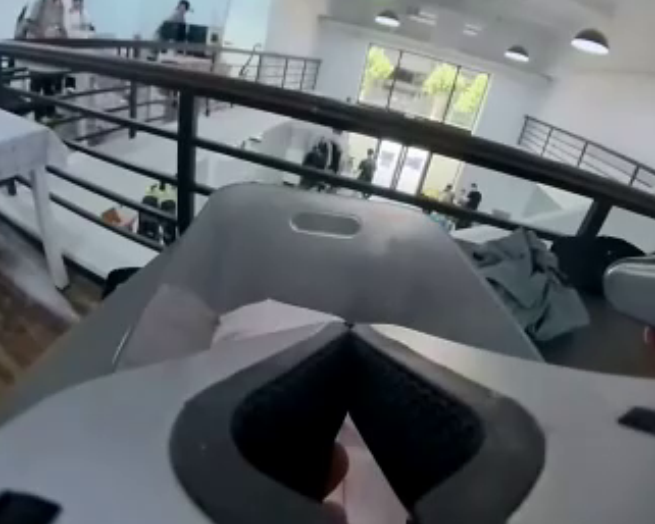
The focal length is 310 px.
As seen in the photo, which lies farther from the camera: the basket seen at <303, 241> or point <607, 11>?
Answer: Point <607, 11>
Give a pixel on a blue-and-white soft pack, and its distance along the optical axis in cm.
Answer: Not in view
